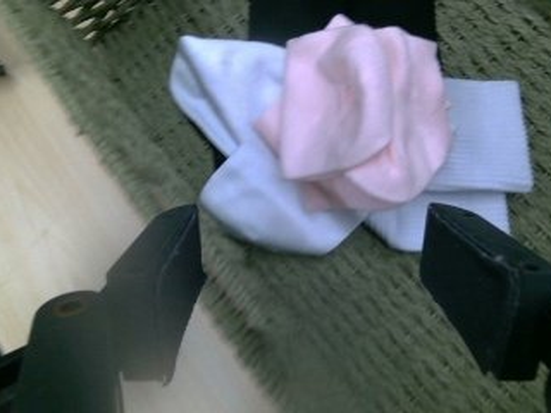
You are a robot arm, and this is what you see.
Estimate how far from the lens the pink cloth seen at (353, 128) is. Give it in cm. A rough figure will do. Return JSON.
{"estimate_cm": 19}

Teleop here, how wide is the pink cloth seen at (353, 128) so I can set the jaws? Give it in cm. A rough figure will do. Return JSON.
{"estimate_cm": 10}

